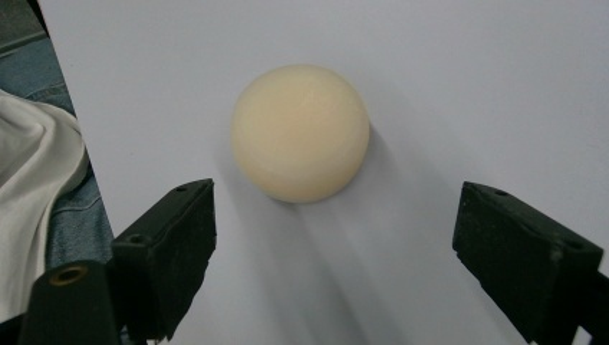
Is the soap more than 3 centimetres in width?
yes
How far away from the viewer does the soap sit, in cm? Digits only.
13
